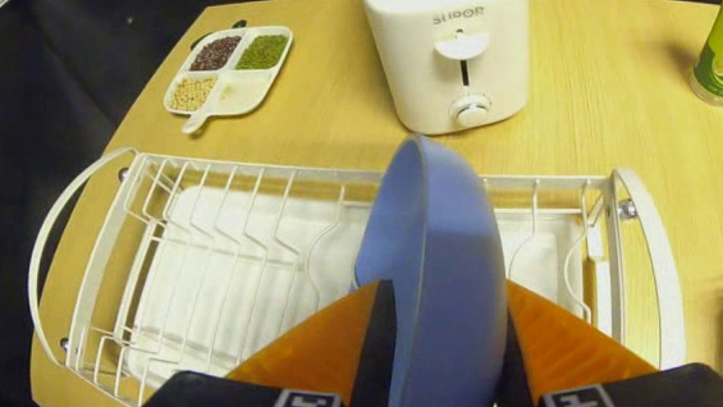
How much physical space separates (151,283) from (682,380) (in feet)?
1.301

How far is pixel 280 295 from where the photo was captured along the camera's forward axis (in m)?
0.326

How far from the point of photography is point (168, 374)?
12.36 inches

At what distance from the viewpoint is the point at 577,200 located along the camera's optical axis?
29.9 centimetres

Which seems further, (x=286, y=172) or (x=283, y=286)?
(x=283, y=286)

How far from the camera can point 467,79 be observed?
0.289m

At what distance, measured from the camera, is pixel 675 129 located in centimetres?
30.6

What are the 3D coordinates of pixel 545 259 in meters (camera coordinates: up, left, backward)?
(-0.052, -0.131, -0.285)

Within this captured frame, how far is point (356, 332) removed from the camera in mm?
122

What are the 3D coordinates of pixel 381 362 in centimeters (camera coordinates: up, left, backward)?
(-5.1, -0.3, -10.8)

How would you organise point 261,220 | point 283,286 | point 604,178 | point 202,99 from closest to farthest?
point 604,178 < point 283,286 < point 261,220 < point 202,99

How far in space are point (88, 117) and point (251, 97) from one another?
56.8 centimetres

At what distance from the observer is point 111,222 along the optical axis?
325 millimetres

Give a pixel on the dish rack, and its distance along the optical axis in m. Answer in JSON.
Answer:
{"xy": [177, 256], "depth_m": 0.364}

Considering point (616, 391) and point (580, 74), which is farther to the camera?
point (580, 74)

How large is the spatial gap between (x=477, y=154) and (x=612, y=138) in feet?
0.413

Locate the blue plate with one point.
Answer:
(433, 280)

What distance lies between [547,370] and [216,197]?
344mm

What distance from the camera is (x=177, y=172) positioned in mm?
397
